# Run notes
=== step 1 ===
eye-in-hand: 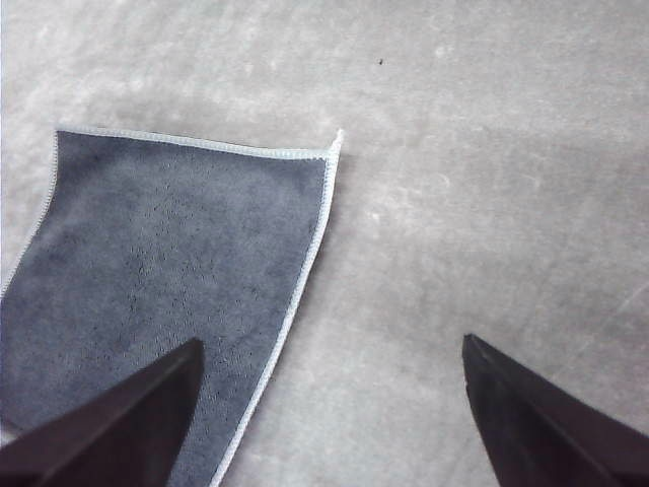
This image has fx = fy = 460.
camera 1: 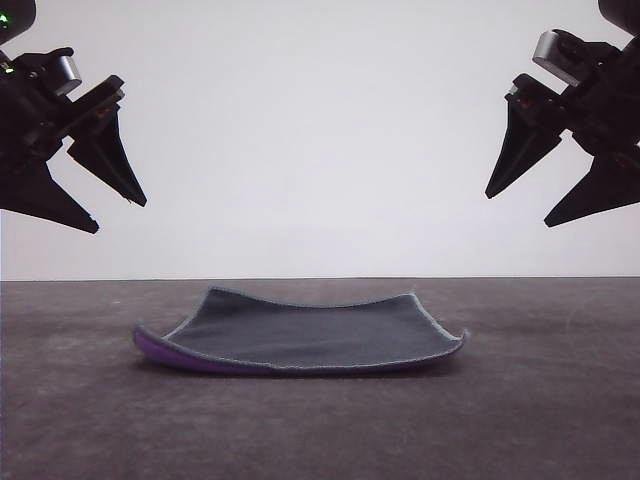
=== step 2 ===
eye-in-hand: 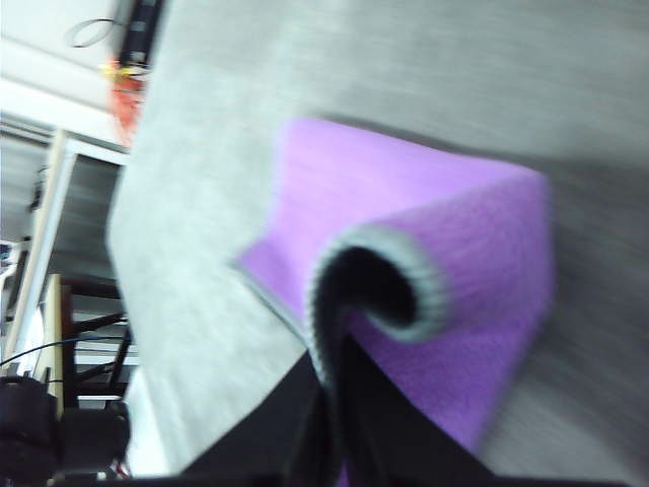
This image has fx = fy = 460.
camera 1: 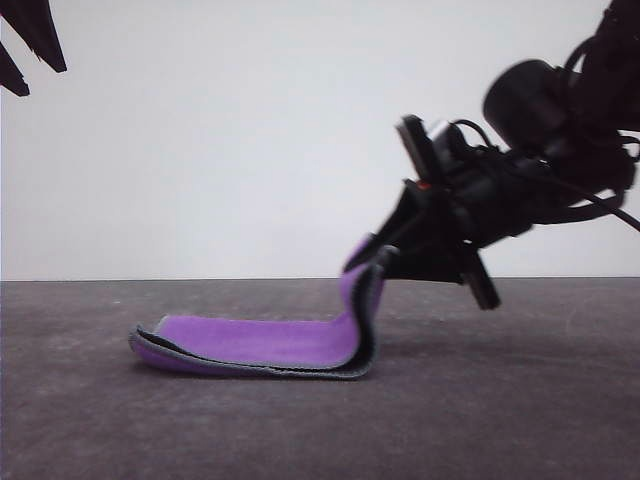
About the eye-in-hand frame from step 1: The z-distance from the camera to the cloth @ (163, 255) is 31.1 cm.
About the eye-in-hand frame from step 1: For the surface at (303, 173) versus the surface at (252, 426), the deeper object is the surface at (303, 173).
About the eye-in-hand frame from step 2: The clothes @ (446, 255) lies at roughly 11.6 cm from the camera.
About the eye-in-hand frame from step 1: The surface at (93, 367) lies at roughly 29.5 cm from the camera.
